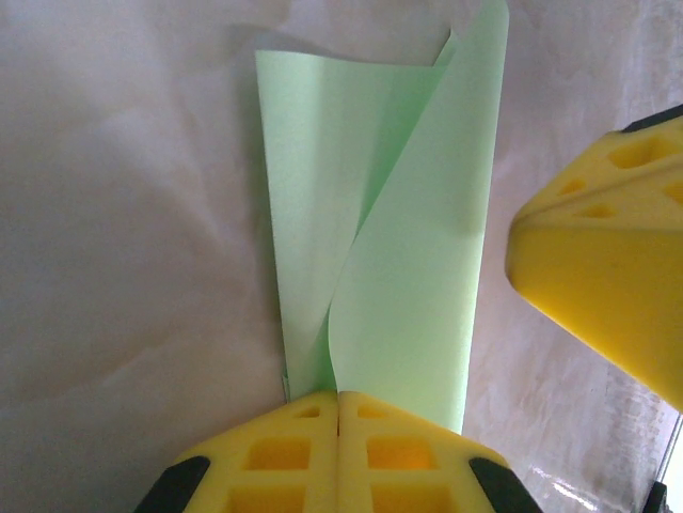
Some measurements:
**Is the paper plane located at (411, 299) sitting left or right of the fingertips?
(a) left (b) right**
b

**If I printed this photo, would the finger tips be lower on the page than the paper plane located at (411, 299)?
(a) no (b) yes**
b

